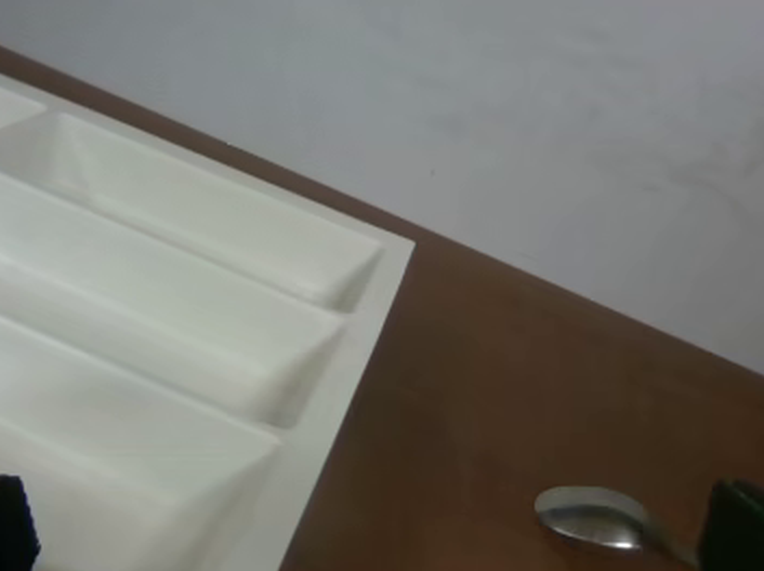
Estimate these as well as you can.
| TCP lateral offset to the shiny metal utensil seen at <594, 515> | Right: 123 millimetres |
| the shiny metal utensil seen at <594, 515> z-depth | 371 millimetres |
